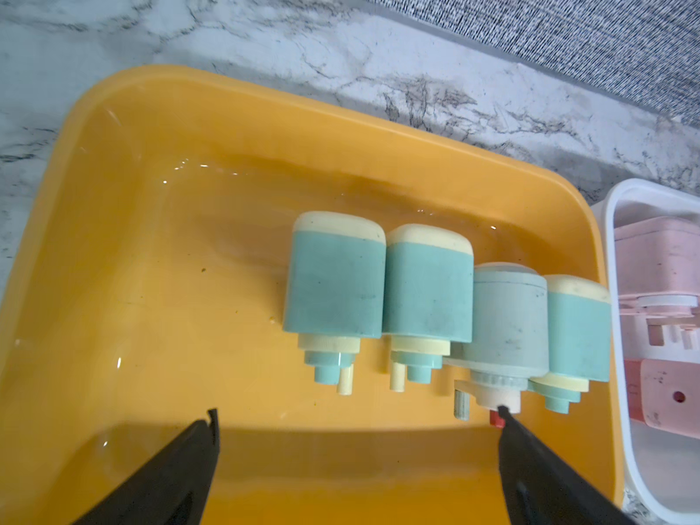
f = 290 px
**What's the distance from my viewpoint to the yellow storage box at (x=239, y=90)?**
171 mm.

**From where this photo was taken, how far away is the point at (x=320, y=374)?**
155 mm.

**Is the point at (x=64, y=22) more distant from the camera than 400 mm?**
No.

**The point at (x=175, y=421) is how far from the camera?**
186 mm.

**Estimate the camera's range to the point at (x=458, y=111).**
308 mm.

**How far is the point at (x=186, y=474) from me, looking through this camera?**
79 mm.

